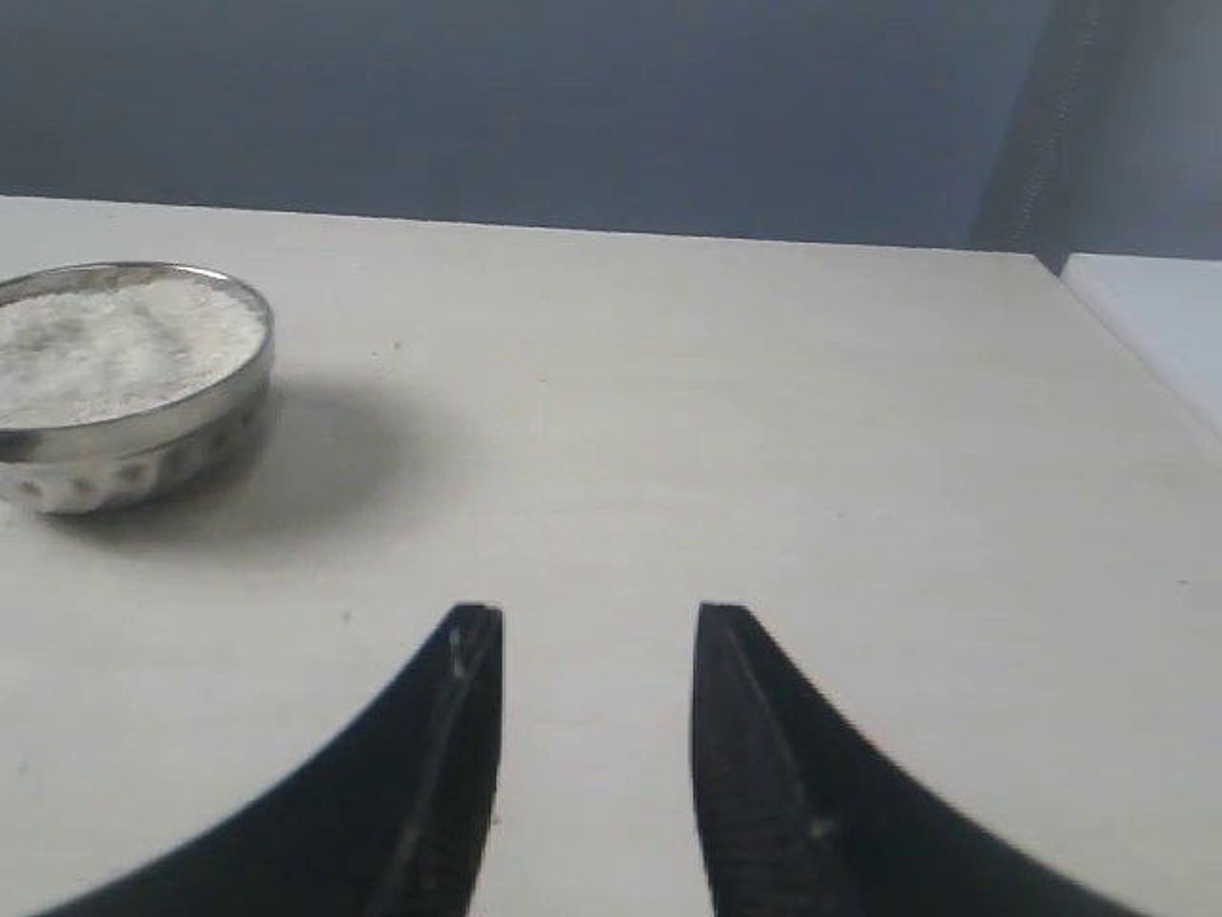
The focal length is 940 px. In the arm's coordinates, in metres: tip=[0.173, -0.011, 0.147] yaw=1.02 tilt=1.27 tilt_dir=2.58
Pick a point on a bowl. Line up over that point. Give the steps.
Bowl: pixel (115, 461)
Spot straight below the gripper: below the picture
Gap right in the picture ≈ -0.174 m
Gap up in the picture ≈ 0.193 m
Picture right, in the arm's axes = (cos(yaw), sin(yaw)) = (cos(1.02), sin(1.02)) = (0.523, 0.852)
Picture up, in the arm's axes = (-sin(yaw), cos(yaw)) = (-0.852, 0.523)
Move = gap right × picture right + gap up × picture up = -0.174 × (0.523, 0.852) + 0.193 × (-0.852, 0.523) = (-0.255, -0.047) m
Goal = tip + move = (0.173, -0.011) + (-0.255, -0.047) = (-0.082, -0.058) m
Length of the move = √((-0.255)² + (-0.047)²) = 0.259 m
Already lined up (within 0.02 m)? 0.259 ≥ 0.02, so no
